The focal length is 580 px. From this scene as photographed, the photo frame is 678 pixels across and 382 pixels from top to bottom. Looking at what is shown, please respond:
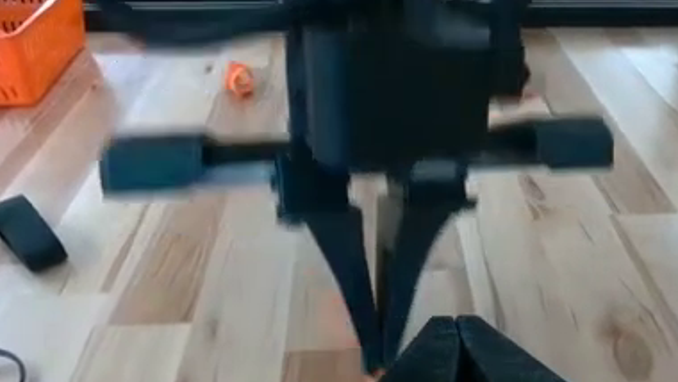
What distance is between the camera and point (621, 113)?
16.32 inches

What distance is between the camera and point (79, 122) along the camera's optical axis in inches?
17.22

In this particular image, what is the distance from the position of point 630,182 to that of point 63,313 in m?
0.322

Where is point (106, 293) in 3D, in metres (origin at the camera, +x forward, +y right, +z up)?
(0.290, -0.111, -0.050)

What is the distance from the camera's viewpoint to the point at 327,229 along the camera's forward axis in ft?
0.673

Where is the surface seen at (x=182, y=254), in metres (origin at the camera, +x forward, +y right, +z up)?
(0.311, -0.080, -0.034)

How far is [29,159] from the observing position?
39.8 centimetres

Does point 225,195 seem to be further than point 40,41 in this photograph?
No

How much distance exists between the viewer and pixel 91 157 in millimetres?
397

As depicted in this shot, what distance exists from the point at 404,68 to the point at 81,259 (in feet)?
0.750

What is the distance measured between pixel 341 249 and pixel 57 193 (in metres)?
0.230

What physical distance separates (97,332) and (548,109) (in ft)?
1.091

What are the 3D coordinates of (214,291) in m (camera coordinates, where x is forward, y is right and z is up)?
(0.286, -0.059, -0.049)

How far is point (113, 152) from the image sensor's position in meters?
0.195

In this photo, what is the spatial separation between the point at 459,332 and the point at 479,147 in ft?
0.253

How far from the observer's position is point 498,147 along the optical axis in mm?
206

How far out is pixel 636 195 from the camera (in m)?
0.332

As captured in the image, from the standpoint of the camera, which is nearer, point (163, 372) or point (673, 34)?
point (163, 372)

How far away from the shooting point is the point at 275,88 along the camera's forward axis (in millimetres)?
470

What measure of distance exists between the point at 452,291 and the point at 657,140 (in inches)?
8.51

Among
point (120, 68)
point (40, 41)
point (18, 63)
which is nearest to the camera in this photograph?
point (18, 63)

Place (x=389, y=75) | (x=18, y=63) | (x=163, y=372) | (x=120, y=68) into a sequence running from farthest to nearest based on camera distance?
(x=120, y=68) → (x=18, y=63) → (x=163, y=372) → (x=389, y=75)

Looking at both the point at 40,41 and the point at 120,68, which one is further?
the point at 120,68
